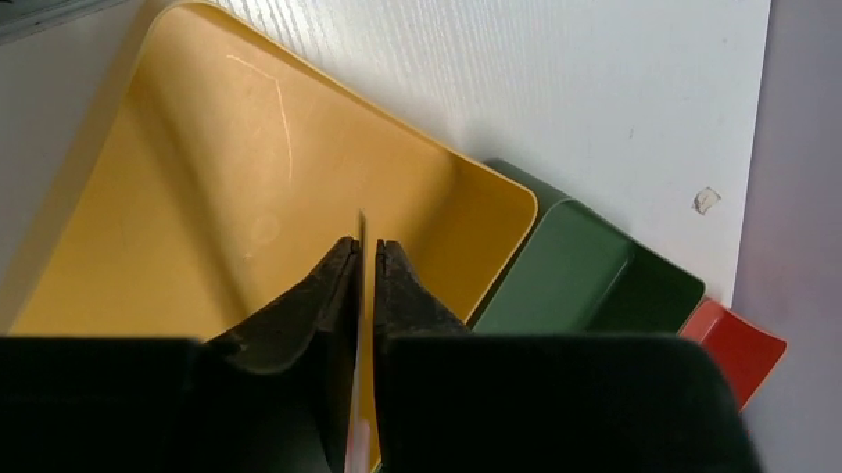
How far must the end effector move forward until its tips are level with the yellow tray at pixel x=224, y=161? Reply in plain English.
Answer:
The along-axis distance from the fingertips to the yellow tray at pixel x=224, y=161 works out to 7.8 centimetres.
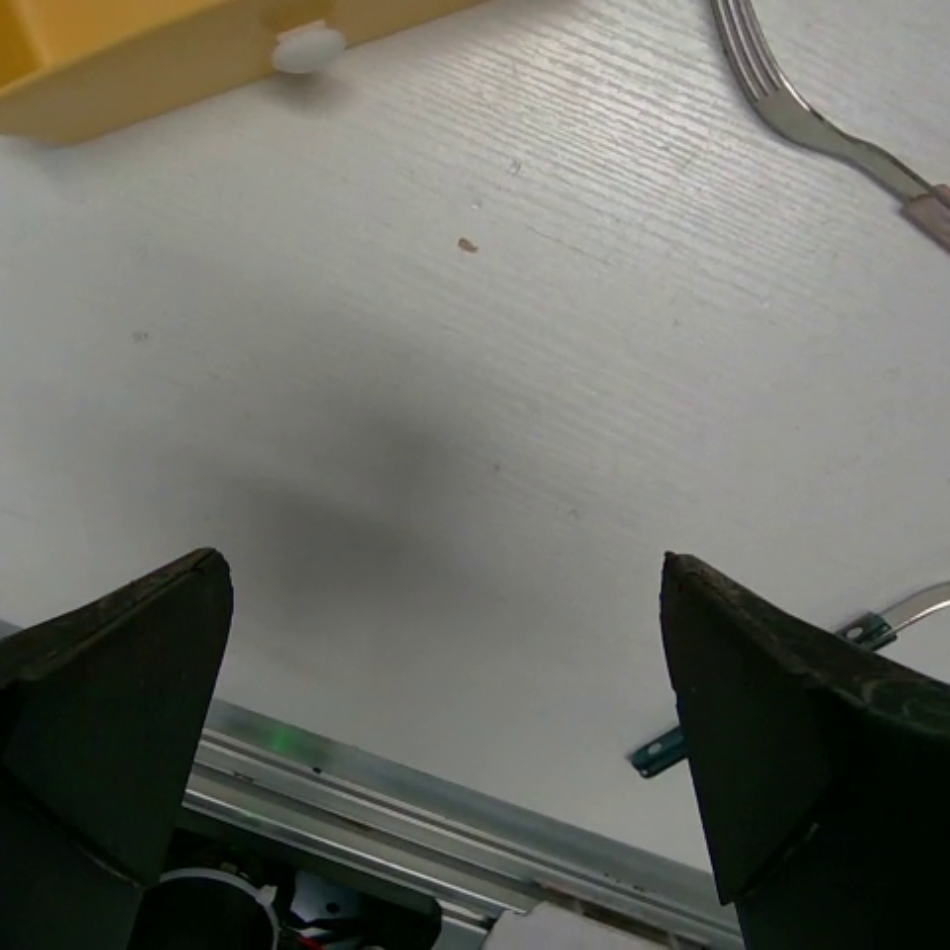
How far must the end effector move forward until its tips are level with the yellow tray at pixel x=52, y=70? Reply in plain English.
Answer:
The along-axis distance from the fingertips to the yellow tray at pixel x=52, y=70 works out to 11.7 centimetres.
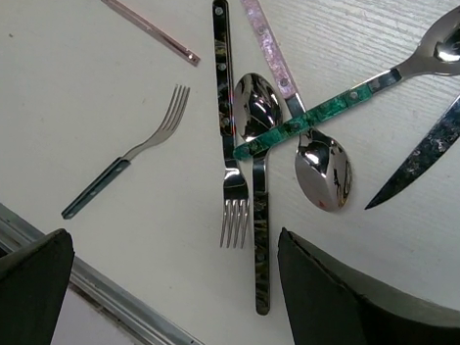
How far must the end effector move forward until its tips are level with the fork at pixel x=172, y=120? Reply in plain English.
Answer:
The along-axis distance from the fingertips to the fork at pixel x=172, y=120 works out to 20.5 centimetres.
